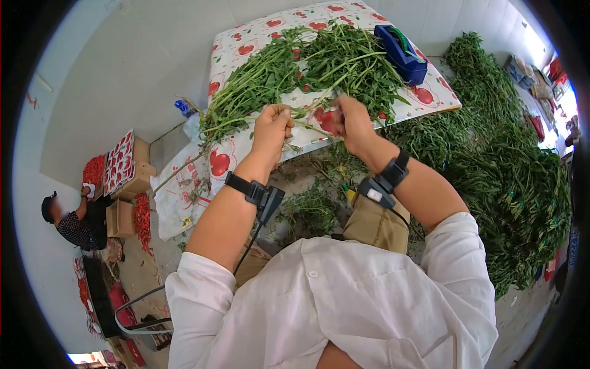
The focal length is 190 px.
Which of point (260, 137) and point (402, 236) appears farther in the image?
point (402, 236)

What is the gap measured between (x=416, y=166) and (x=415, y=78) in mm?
333

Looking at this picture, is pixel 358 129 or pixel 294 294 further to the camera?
pixel 358 129

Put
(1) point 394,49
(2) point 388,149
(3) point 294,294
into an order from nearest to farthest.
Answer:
(3) point 294,294, (2) point 388,149, (1) point 394,49

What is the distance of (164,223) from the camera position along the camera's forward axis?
3.252 ft

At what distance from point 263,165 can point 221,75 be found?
18.84 inches

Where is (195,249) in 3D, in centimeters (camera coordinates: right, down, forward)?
(-15.4, 9.7, 23.7)

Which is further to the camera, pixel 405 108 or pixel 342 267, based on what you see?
pixel 405 108

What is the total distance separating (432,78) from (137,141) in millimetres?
1902

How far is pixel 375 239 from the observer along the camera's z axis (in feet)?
1.339

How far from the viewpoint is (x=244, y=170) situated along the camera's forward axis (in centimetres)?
29.9

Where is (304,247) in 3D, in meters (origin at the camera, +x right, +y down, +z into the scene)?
(0.009, 0.115, 0.326)

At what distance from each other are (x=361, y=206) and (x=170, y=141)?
150.5 cm

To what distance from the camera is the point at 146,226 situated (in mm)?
1016

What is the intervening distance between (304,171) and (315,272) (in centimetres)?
75.9

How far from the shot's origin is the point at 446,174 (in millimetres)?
737

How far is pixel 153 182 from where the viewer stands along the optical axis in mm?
1074

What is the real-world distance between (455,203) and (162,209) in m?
1.419

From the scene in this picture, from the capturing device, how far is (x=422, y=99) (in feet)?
1.349

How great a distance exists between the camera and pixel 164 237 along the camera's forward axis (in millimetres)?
952

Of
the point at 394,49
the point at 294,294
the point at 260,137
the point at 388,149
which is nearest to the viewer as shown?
the point at 294,294

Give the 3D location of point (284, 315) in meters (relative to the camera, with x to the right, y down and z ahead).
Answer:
(-0.016, 0.147, 0.174)

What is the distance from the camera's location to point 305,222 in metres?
0.892
